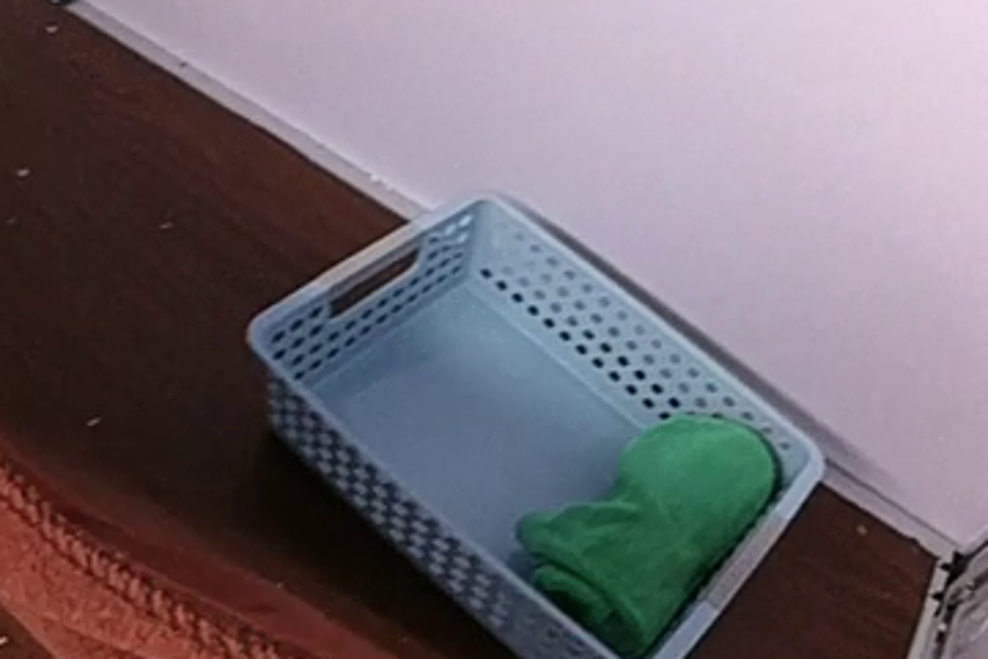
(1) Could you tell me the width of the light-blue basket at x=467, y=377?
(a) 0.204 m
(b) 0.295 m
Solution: (b) 0.295 m
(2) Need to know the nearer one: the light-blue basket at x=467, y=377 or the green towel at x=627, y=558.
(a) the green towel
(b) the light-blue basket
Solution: (a) the green towel
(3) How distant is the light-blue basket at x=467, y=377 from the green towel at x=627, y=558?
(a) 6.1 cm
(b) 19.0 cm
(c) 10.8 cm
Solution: (b) 19.0 cm
